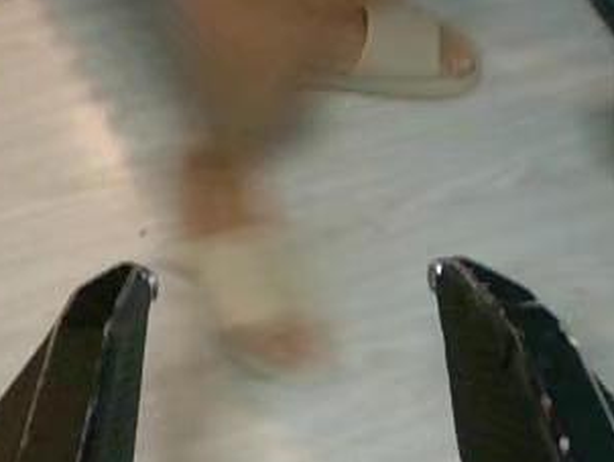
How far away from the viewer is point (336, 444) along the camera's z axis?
73.1 centimetres

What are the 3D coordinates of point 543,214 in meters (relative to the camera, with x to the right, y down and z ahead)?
(0.230, -0.017, 0.836)

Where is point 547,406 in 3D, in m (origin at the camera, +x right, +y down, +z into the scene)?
(0.022, 0.016, 0.080)

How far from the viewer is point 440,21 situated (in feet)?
3.000

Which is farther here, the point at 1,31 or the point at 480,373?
the point at 1,31

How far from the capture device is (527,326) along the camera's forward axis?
0.292 feet

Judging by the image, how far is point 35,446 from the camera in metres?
0.074

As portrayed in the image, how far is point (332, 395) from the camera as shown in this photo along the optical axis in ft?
2.464

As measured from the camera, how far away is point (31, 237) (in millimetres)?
825

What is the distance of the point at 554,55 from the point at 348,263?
1.099ft

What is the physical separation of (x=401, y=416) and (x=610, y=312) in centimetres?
21.8

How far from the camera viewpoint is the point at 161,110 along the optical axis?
2.927 feet

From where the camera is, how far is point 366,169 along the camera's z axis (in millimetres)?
858

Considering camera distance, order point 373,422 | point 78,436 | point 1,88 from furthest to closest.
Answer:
point 1,88, point 373,422, point 78,436

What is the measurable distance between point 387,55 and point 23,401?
32.62 inches

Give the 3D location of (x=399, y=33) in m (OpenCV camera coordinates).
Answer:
(0.098, -0.212, 0.883)

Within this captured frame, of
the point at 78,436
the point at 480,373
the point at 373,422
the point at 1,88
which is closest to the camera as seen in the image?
the point at 78,436

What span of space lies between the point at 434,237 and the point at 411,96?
16.8cm

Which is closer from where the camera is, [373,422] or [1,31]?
[373,422]

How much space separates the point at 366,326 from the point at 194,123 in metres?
0.288

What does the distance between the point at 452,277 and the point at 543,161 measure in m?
0.785

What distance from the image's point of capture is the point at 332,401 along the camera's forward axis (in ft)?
2.454

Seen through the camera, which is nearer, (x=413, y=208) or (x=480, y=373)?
(x=480, y=373)
